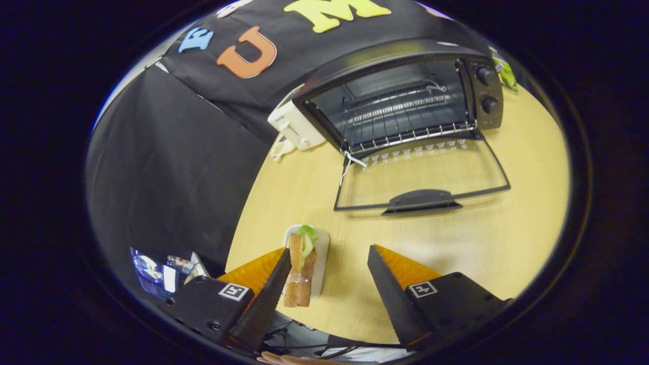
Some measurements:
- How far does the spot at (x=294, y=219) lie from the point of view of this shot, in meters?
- 0.357 m.
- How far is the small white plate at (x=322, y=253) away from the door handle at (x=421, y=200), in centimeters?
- 18.2 cm.
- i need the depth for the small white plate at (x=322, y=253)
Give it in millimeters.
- 249 mm.
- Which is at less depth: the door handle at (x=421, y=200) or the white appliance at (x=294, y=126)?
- The door handle.
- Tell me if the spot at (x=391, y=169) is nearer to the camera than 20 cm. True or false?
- False.
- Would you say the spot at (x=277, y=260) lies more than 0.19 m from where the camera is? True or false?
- False.
